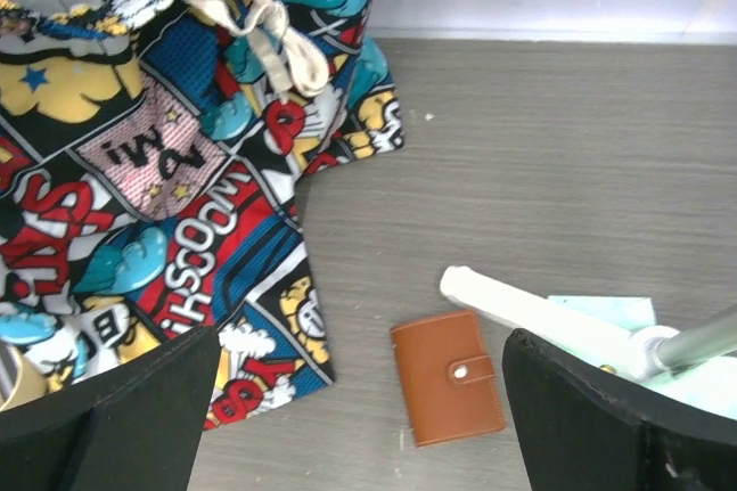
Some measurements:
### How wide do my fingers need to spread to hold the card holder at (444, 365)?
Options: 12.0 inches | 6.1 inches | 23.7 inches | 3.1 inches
3.1 inches

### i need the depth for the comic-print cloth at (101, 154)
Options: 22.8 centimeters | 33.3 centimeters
33.3 centimeters

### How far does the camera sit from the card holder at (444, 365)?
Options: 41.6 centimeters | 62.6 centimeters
41.6 centimeters

